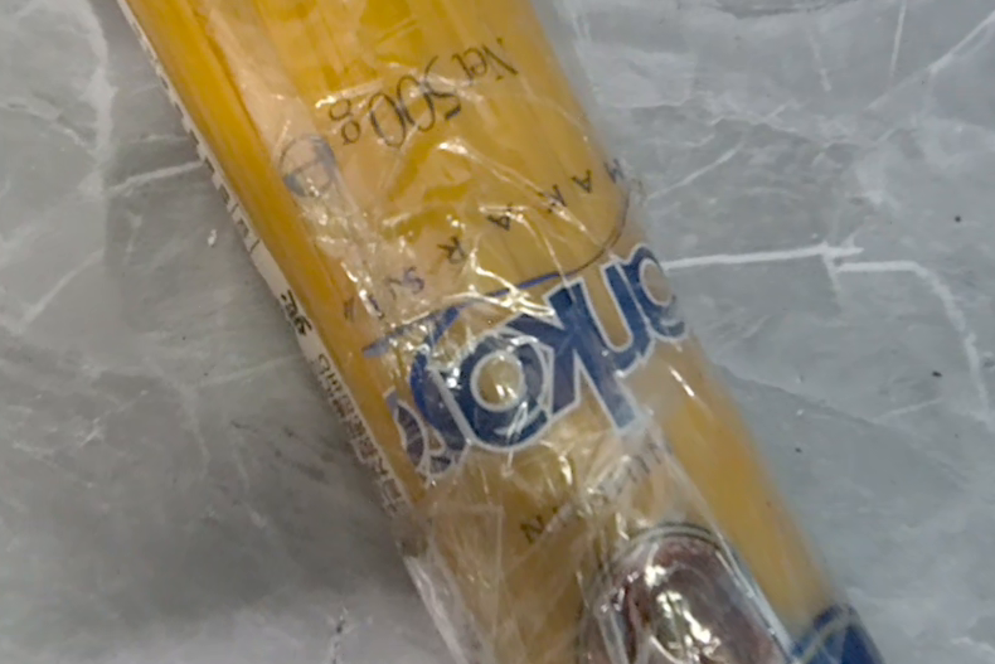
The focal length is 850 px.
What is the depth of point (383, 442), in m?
0.142
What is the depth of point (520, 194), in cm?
13.7
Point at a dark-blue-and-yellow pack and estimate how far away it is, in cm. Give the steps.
Position in the image: (368, 100)
Opposite edges: (340, 415), (651, 254)
Size in pixels = sqrt((651 - 340)**2 + (415 - 254)**2) = 350 px
Real size ~ 5.9 cm
Distance = focal length * real size / size in pixels = 850 * 5.9 / 350 = 14.3 cm
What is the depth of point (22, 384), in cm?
15.4
